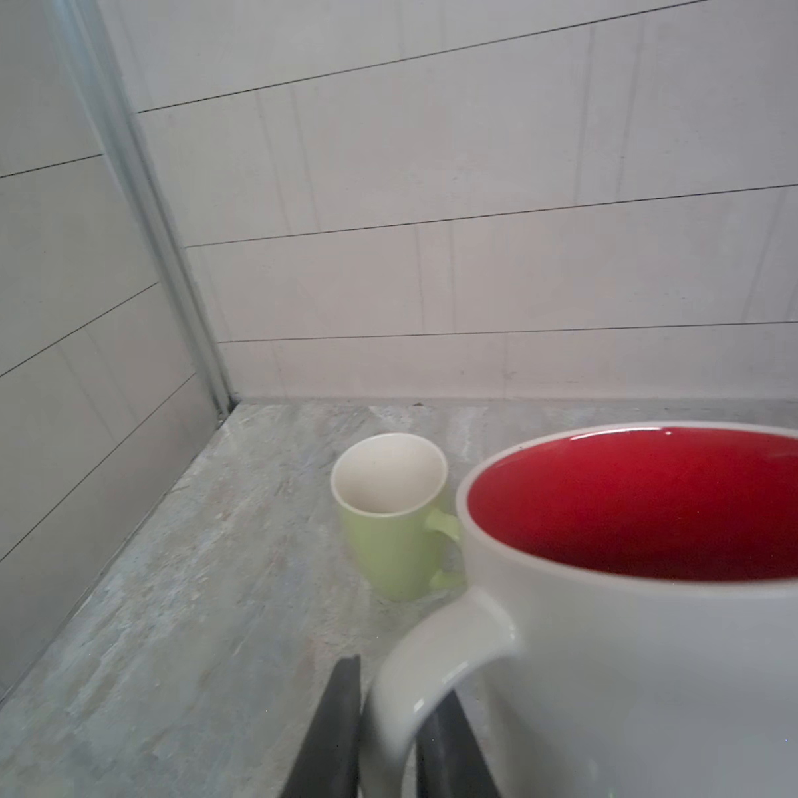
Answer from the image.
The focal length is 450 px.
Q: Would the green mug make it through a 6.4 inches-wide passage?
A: Yes
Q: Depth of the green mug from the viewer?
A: It's roughly 13.8 inches from the lens.
